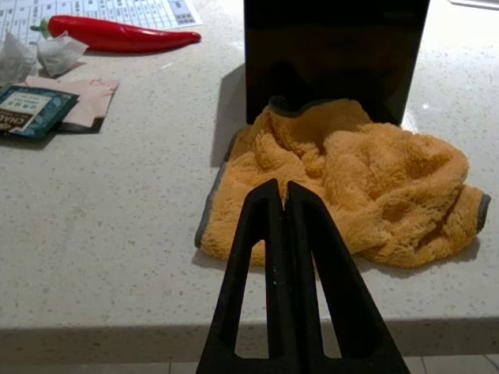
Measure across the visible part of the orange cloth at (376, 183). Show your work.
True size ≈ 18.3 cm
Opposite edges: (216, 176), (479, 188)
Size in the image = √((479 - 216)² + (188 - 176)²) = 263 px
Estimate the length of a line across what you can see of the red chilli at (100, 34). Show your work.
True size ≈ 16.1 cm
Opposite edges: (41, 27), (184, 46)
Size in the image = √((184 - 41)² + (46 - 27)²) = 144 px
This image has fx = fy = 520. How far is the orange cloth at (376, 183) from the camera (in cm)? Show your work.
Depth = focal length × true size / size in the image = 520 × 18.3 / 263 = 36.2 cm
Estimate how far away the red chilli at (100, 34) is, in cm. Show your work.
Depth = focal length × true size / size in the image = 520 × 16.1 / 144 = 58.1 cm
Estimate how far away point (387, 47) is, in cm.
39.2
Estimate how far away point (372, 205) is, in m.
0.330
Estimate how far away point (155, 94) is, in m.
0.494
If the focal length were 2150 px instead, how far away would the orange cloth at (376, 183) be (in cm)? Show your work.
Depth = focal length × true size / size in the image = 2150 × 18.3 / 263 = 149.6 cm
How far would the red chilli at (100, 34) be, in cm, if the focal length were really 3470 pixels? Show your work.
Depth = focal length × true size / size in the image = 3470 × 16.1 / 144 = 388.0 cm
